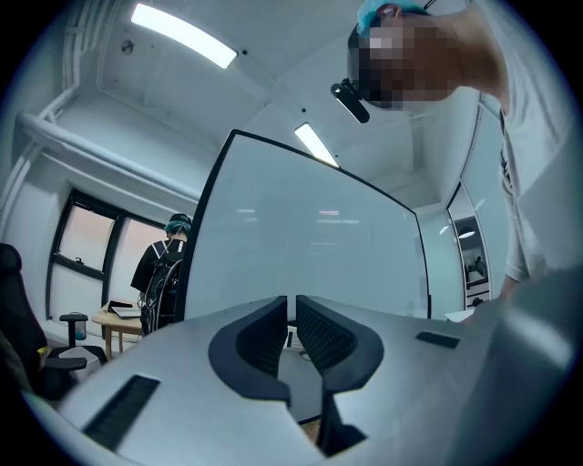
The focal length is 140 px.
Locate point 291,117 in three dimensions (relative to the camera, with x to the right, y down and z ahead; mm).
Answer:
(-8, -1620, 1634)

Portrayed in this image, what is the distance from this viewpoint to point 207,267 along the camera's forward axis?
0.841ft

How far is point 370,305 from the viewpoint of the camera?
0.40 metres

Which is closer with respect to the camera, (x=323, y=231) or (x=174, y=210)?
(x=323, y=231)

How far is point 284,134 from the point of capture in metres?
1.89

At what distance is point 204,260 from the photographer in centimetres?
25.7

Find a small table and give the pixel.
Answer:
[110,318]

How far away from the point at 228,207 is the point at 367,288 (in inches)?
19.38

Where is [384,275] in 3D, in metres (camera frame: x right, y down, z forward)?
(0.369, 0.174, 0.471)

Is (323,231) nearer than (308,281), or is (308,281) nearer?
(308,281)

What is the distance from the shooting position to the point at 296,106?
1571 mm

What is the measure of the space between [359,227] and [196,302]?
533mm

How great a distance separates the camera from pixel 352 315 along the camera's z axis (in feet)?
0.24

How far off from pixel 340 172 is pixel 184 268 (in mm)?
607

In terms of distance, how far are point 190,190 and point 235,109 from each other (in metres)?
1.29

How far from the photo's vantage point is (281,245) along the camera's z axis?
34.0 centimetres

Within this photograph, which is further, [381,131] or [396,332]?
[381,131]

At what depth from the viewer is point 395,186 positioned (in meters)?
2.90

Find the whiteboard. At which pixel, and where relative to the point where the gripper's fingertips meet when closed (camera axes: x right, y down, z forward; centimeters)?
(311, 236), offset (4.6, -4.0, 27.2)
